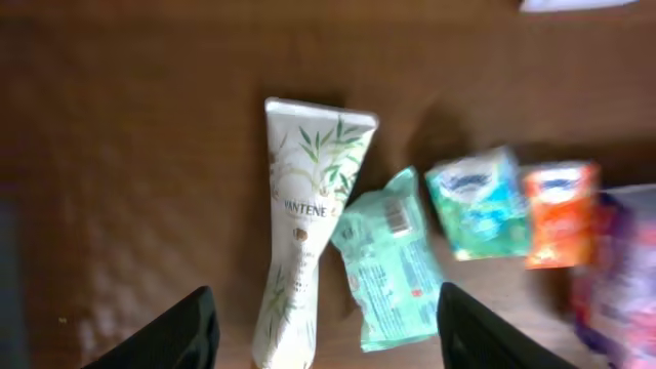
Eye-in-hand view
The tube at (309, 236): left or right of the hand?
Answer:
Left
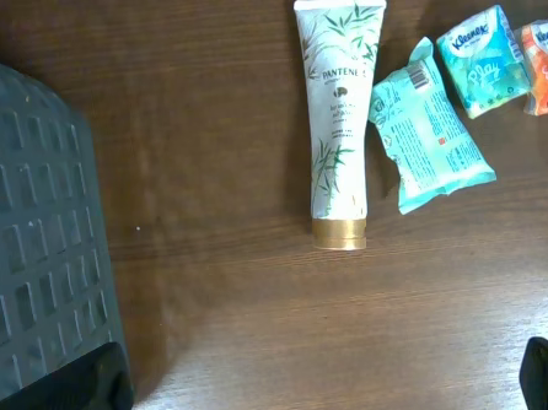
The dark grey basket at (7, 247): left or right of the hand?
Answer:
Left
